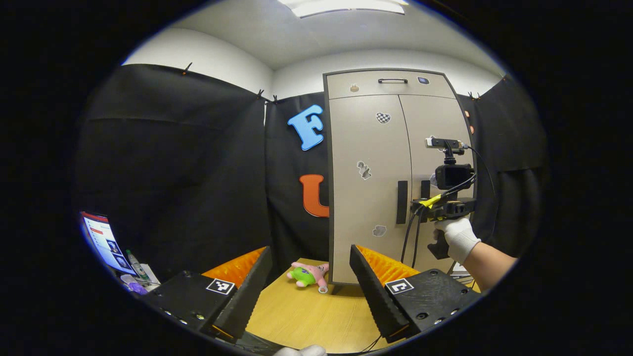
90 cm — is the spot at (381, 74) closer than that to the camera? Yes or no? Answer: yes
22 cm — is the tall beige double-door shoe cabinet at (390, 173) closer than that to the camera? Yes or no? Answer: no
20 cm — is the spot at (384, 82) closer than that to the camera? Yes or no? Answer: no
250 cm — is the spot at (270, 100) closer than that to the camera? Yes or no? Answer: yes
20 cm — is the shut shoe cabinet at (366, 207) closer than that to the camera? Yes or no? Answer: no
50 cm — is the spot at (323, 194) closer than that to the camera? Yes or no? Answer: no
